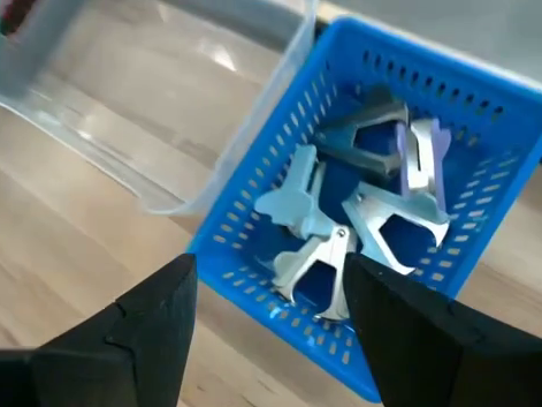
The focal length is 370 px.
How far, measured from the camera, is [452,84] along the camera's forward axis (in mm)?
187

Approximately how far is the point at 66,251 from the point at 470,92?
0.27m

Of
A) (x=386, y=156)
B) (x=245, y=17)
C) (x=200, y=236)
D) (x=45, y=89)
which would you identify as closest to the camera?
(x=200, y=236)

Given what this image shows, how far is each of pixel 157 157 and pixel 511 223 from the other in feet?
0.74

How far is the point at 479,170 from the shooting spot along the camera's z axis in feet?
0.69

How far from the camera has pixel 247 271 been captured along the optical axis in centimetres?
21.7

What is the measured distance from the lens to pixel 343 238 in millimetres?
212

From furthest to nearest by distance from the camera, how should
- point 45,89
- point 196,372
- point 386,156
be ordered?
point 45,89, point 196,372, point 386,156

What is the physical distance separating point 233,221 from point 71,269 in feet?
0.46

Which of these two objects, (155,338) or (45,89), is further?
(45,89)

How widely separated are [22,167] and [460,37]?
0.34 meters

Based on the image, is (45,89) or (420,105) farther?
(45,89)

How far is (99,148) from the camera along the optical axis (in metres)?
0.27

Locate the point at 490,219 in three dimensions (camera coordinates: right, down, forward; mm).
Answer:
(93, 7, 165)

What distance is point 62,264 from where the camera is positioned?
0.856 feet

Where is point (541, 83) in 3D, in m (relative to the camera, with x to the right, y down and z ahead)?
(0.162, -0.072, 0.234)

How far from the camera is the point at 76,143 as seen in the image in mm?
277

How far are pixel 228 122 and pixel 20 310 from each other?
20.8cm

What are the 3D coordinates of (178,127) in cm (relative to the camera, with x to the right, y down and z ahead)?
(-6.7, -5.5, 26.4)

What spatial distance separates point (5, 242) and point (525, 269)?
35.1 cm

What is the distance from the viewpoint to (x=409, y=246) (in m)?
0.22

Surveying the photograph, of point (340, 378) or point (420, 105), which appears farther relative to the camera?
point (420, 105)

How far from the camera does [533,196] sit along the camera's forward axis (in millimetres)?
216
